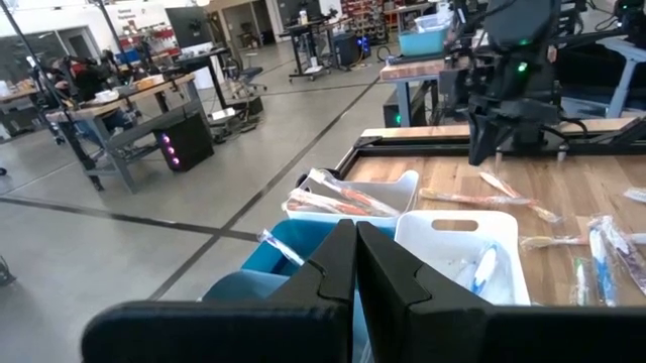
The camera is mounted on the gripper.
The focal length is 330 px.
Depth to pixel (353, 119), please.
367.9cm.
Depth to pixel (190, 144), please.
332.8cm.
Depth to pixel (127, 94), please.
282.7cm.
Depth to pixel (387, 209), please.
53.4cm.
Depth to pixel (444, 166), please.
68.0cm.
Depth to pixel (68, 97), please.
288.5cm.
